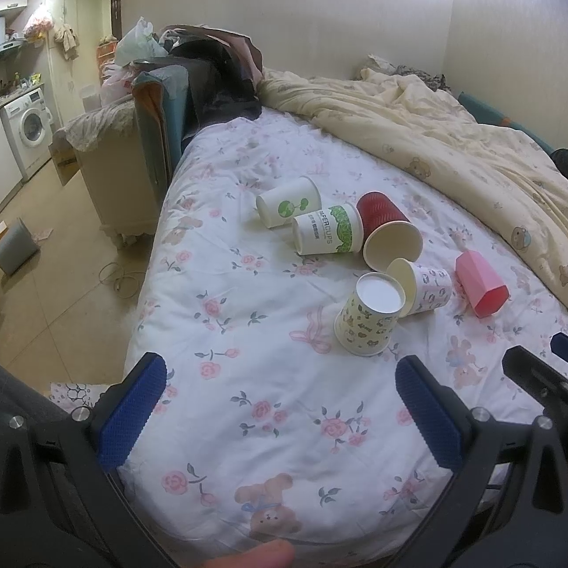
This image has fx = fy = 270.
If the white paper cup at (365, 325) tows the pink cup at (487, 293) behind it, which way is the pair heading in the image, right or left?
left
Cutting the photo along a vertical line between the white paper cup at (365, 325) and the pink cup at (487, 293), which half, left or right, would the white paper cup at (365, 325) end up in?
left
